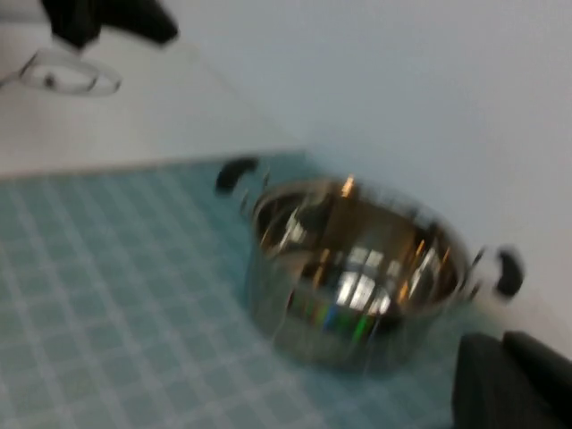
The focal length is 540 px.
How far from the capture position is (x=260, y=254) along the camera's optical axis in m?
0.544

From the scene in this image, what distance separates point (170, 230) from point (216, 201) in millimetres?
88

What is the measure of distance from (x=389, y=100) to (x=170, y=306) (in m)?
0.440

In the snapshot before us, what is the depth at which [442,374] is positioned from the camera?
57.5cm

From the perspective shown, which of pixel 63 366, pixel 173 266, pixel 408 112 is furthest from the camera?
pixel 408 112

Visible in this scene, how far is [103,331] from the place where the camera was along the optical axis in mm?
531

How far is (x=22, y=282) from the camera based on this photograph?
0.557 metres

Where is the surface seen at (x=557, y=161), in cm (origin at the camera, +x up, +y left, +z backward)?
(7.3, -30.4, -61.0)

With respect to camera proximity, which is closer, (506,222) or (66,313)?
(66,313)

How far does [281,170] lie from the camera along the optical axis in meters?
0.820

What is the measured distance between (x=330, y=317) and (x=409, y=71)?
1.314ft

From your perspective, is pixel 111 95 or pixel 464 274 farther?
pixel 111 95

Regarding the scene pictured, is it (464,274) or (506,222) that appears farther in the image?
(506,222)

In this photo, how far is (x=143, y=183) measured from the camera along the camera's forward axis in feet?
2.380

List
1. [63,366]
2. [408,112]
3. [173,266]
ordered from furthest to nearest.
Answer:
[408,112]
[173,266]
[63,366]

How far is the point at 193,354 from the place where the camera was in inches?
20.91

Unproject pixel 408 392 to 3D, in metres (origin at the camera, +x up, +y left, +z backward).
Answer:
(-0.167, -0.125, -0.548)

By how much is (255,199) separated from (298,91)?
0.295m

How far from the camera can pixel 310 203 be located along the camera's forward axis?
63.7 cm

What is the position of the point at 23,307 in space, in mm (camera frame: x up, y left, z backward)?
(-80, 255, -534)

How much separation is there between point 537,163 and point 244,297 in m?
0.369

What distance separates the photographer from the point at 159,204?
69.7 centimetres

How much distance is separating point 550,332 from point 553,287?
2.33 inches
